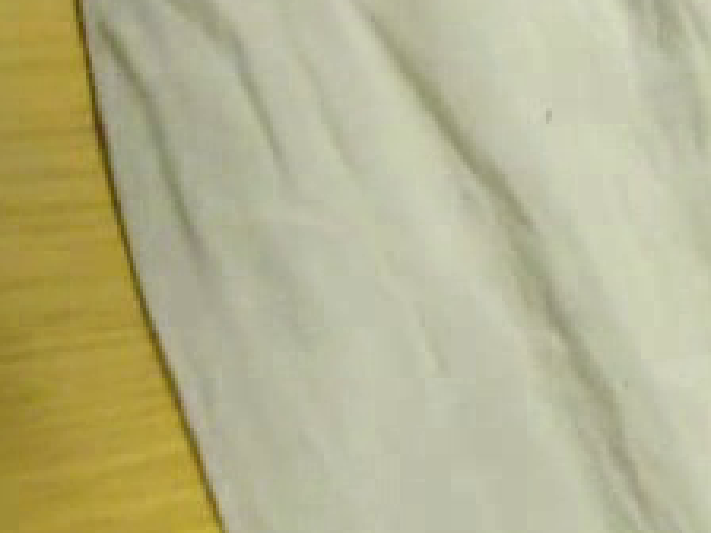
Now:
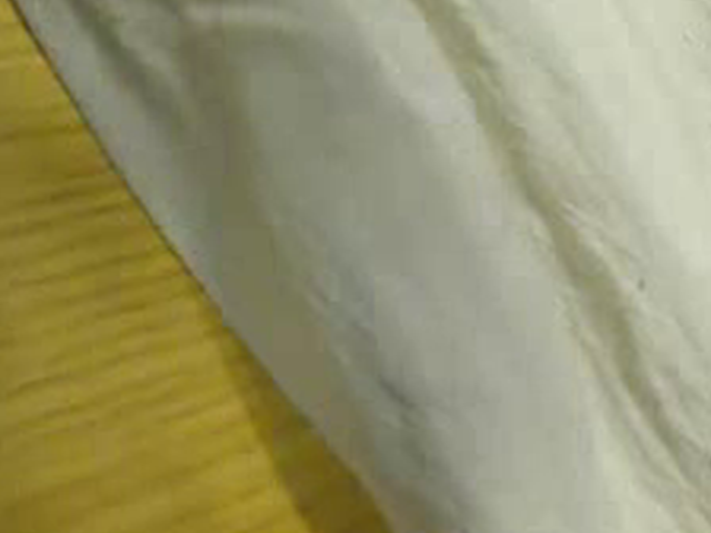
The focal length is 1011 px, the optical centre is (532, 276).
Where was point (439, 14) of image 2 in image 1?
[486, 203]
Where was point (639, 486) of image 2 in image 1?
out of view
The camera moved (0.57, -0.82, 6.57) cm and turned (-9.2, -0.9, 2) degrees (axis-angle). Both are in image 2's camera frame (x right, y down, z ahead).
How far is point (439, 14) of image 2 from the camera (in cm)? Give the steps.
Match in image 1: (486, 203)
Lens distortion: too large to triangulate
Depth: about 13.7 cm
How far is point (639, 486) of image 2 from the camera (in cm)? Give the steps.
Match in image 1: out of view, so can't triangulate
Depth: about 15.5 cm
